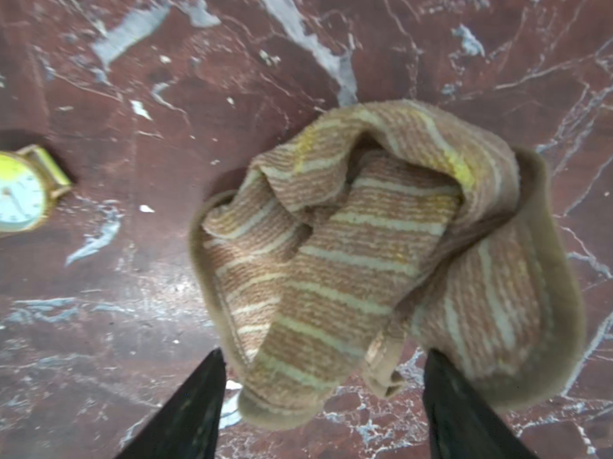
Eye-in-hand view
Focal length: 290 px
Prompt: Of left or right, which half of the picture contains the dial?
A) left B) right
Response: A)

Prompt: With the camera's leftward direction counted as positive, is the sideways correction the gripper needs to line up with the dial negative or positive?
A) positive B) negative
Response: A)

